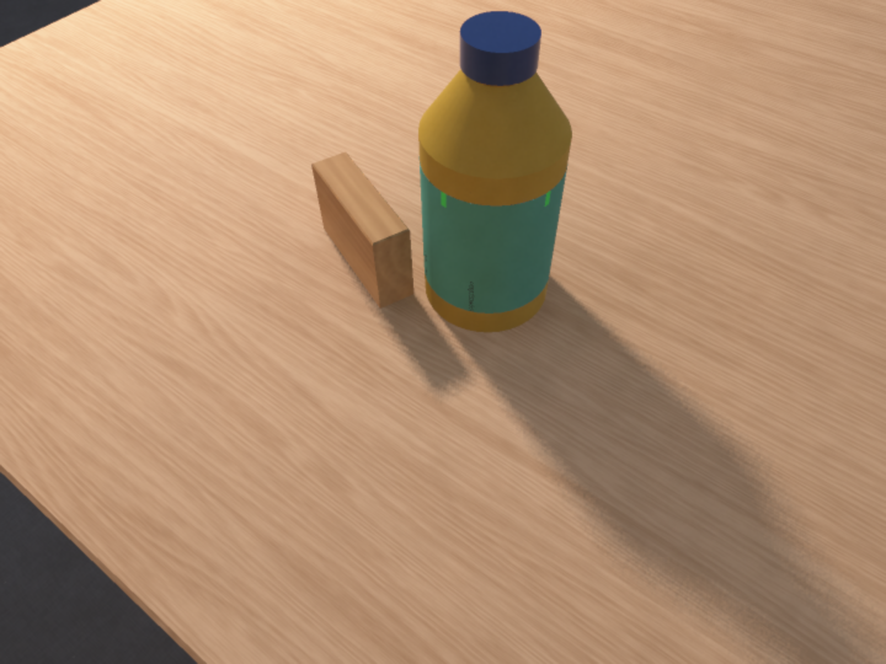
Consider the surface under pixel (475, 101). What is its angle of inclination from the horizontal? 55°
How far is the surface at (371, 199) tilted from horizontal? 0°
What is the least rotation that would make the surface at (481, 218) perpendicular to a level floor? 0°
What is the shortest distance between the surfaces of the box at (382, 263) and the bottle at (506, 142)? 0.6 cm
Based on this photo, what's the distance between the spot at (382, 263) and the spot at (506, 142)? 9.4 cm
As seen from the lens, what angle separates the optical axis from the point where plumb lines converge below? 38°
